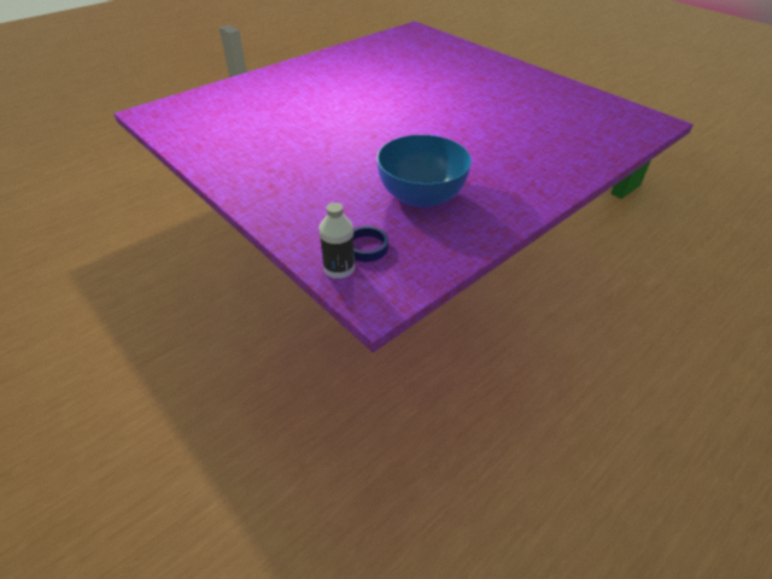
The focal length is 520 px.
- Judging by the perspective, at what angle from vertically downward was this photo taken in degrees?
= 45
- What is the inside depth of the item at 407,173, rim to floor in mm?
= 101
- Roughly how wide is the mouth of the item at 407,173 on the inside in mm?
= 206
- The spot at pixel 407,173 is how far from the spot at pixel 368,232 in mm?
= 236
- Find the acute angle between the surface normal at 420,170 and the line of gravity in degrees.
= 44
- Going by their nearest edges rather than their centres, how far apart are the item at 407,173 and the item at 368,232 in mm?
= 90
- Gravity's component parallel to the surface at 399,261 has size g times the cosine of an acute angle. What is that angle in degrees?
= 90
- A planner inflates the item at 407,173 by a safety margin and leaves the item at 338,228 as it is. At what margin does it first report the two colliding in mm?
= 174
